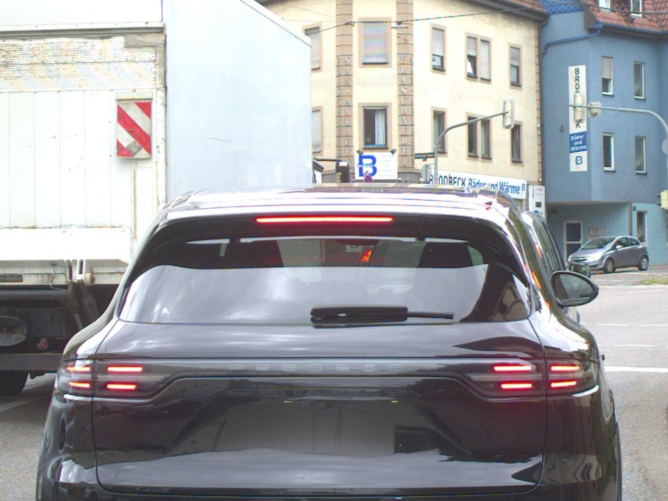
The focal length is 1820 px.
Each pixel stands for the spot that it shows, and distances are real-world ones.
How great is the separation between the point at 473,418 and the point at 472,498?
240 millimetres

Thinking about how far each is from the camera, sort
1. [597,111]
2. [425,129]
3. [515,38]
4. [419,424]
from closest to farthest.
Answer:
[419,424] → [597,111] → [425,129] → [515,38]

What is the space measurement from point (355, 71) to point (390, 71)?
4.26ft

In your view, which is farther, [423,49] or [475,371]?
[423,49]

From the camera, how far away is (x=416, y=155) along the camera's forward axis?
226ft

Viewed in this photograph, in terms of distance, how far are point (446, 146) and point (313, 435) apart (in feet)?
213

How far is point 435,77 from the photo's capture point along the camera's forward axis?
229 ft

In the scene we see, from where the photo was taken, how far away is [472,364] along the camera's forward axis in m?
5.51

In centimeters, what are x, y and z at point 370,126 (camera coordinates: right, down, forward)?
(137, -464, 6896)

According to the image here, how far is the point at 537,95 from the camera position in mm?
77091

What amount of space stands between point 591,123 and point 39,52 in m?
66.0

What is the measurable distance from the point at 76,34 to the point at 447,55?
57.9 metres

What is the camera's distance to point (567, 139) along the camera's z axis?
3087 inches

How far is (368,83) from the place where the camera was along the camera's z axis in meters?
68.9

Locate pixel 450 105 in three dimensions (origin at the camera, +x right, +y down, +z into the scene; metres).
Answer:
(4.52, -5.61, 70.79)

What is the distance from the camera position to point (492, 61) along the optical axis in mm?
73810

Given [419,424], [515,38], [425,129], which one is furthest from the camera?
[515,38]

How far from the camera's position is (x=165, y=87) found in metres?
13.2

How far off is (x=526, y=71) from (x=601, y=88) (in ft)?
12.2

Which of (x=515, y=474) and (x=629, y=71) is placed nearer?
(x=515, y=474)

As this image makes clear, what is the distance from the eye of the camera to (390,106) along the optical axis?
2721 inches

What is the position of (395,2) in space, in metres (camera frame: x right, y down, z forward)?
(2.33, -9.34, 69.12)

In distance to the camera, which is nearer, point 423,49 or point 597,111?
point 597,111
